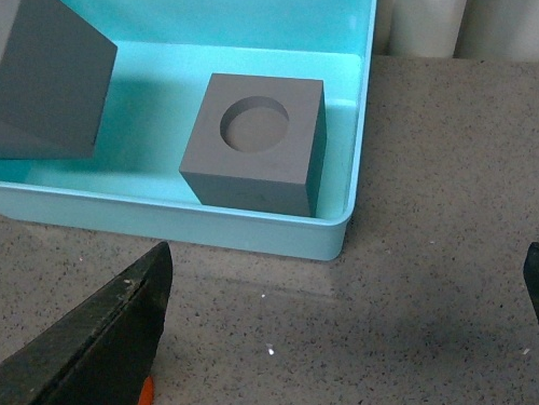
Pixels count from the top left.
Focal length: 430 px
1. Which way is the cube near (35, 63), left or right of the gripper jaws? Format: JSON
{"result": "left"}
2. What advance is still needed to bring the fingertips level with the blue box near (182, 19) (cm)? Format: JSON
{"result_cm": 37.5}
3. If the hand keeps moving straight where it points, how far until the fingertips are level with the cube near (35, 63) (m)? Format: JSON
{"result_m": 0.208}
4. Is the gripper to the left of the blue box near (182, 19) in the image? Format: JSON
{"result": false}
